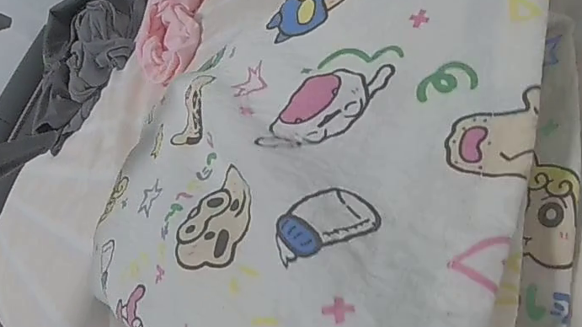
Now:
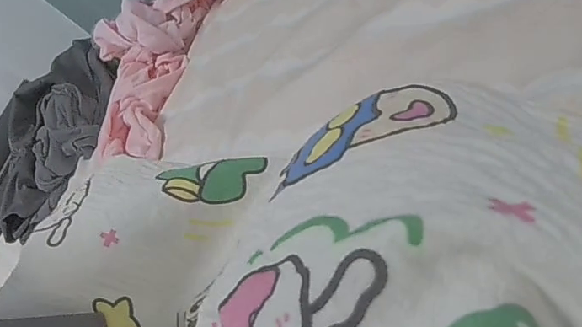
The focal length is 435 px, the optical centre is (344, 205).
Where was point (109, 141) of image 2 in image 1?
[148, 37]
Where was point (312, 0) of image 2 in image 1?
out of view
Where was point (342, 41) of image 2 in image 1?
out of view
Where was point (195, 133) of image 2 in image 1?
[234, 16]
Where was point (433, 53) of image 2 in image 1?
out of view
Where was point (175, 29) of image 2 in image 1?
out of view
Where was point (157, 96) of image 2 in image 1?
out of view
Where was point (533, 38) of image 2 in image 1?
out of view
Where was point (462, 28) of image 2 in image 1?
out of view
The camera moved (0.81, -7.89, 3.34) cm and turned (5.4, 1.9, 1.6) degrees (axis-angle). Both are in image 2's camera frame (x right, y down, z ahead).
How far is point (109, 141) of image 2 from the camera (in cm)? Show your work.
Match in image 1: (148, 37)
Lens distortion: too large to triangulate
Estimated depth ≈ 46.7 cm
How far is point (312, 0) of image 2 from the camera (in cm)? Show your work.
Match in image 1: out of view, so can't triangulate
Estimated depth ≈ 36.9 cm
